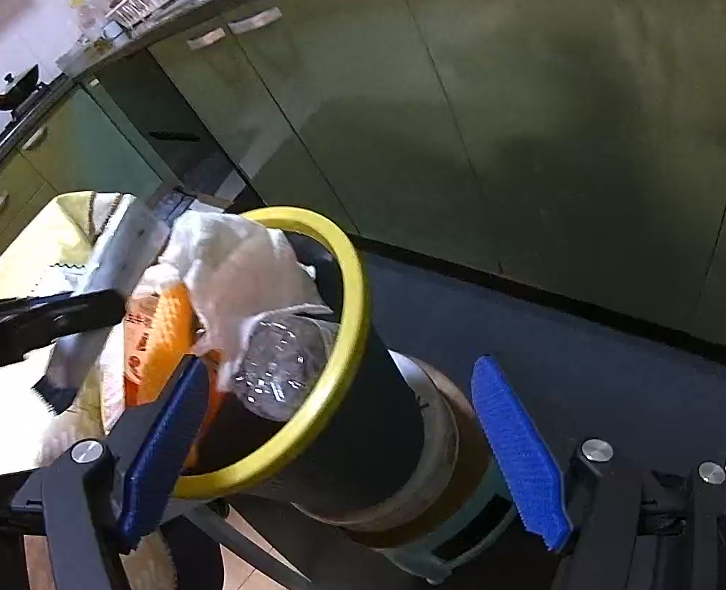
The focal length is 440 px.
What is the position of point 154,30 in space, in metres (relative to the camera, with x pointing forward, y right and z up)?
(0.809, -0.484, 0.610)

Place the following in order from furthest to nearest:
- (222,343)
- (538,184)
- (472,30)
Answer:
(538,184), (472,30), (222,343)

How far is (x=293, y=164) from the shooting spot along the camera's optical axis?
3.354 ft

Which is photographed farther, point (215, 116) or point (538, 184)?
point (215, 116)

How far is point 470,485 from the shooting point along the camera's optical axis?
495 millimetres

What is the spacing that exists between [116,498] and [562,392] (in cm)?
87.0

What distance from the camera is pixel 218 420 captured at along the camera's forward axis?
0.817 ft

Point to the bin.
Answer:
[382,410]

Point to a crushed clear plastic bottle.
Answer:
(279, 359)

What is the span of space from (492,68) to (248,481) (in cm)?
51.2

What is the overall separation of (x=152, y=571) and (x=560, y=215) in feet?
2.25

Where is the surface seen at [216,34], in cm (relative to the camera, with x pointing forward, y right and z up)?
(70.6, -27.8, 49.7)

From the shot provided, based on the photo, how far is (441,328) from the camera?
1007 mm

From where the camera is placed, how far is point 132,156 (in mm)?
1743

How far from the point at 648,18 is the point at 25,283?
722mm

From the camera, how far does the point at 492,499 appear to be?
594 mm

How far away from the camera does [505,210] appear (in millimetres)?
718

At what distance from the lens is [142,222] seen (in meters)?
0.22

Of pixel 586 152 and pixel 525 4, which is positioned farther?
pixel 586 152
